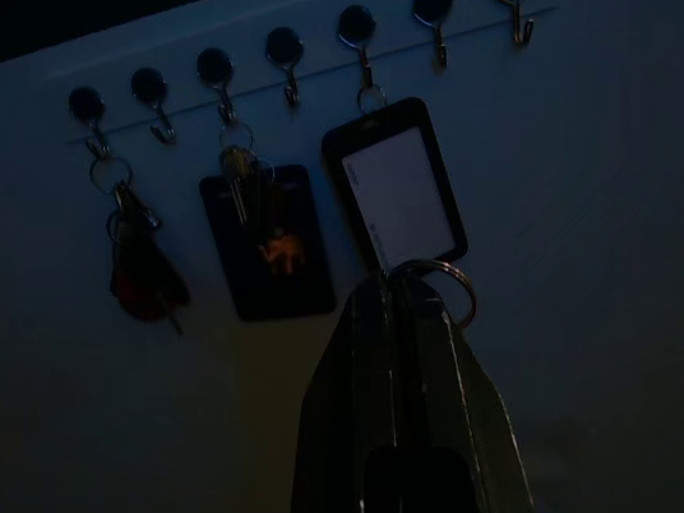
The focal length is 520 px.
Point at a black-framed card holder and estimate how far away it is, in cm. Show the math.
Position in the image: (394, 181)
Edge pixels: (368, 114), (413, 259)
Span in the image = sqrt((413 - 368)^2 + (259 - 114)^2) = 152 px
Physical span ≈ 8.0 cm
Distance = focal length * physical span / span in the image = 520 * 8.0 / 152 = 27.4 cm
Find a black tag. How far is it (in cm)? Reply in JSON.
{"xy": [271, 245], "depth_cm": 27.4}
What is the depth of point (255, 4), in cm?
24.3
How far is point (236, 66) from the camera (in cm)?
25.2
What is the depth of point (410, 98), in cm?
25.4
